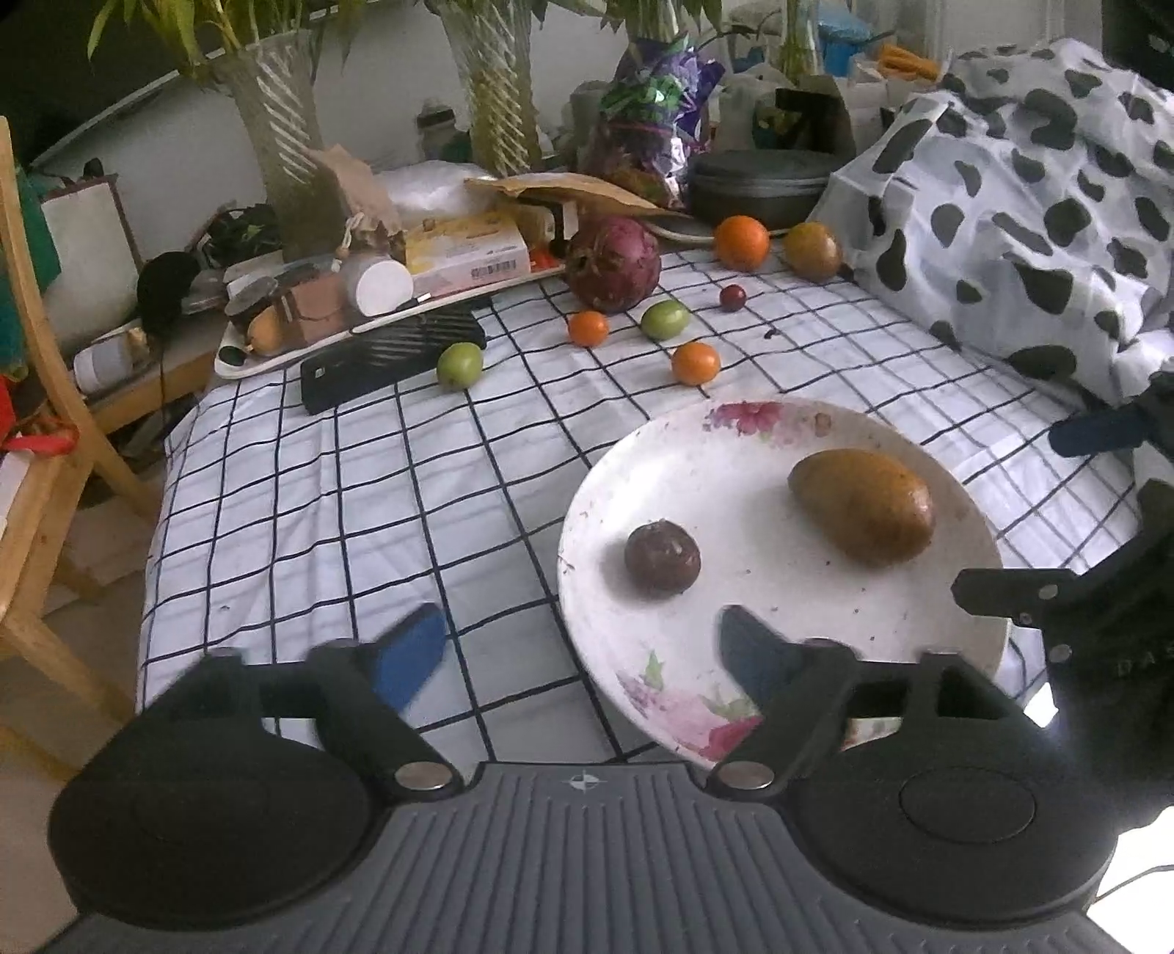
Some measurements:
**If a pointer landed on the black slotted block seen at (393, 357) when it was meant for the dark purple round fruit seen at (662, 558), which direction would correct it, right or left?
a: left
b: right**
b: right

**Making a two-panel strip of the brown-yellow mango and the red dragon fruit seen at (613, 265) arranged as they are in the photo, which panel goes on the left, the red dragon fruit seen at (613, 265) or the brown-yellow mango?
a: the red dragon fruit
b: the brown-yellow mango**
a: the red dragon fruit

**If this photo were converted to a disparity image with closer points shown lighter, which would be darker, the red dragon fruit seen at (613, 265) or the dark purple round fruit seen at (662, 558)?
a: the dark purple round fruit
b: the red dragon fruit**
b: the red dragon fruit

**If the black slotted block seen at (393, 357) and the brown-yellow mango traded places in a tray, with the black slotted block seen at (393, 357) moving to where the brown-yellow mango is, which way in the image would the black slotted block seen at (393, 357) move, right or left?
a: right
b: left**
a: right

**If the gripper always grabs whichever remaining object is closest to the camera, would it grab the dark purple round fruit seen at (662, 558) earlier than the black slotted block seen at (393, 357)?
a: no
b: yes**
b: yes

